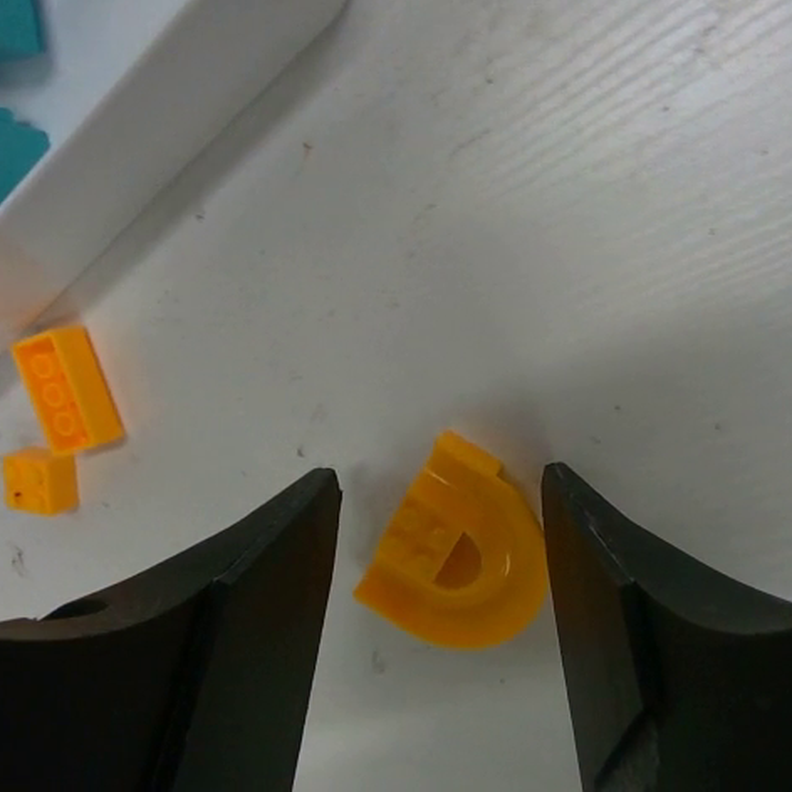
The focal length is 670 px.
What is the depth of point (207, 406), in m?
0.172
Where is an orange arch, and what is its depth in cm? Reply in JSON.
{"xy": [485, 613], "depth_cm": 15.2}
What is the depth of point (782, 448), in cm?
13.7
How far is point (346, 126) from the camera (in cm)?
14.5
